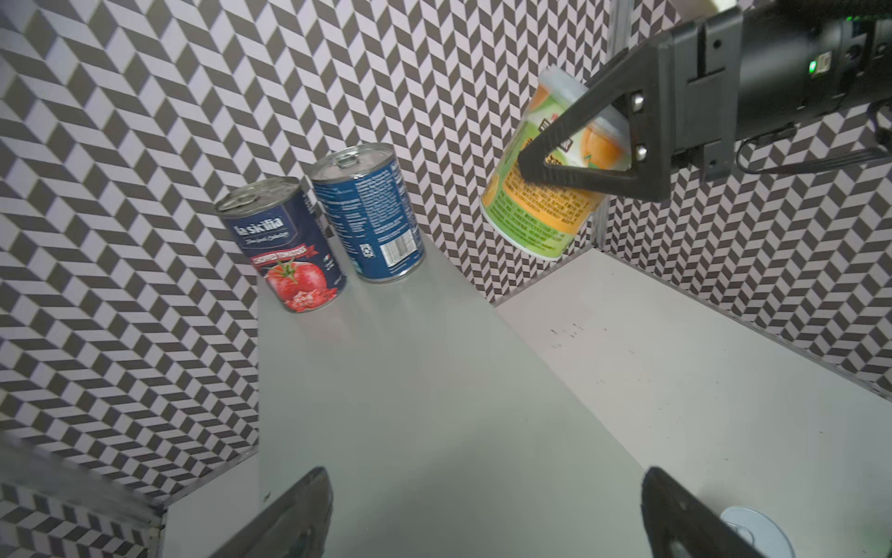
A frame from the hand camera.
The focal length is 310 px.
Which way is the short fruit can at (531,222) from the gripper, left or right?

Right.

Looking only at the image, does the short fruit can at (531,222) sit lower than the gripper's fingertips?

No.

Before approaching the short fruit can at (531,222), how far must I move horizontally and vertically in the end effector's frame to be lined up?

Right 1.5 in and up 1.6 in.

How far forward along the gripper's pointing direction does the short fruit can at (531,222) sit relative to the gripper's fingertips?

6.0 in.

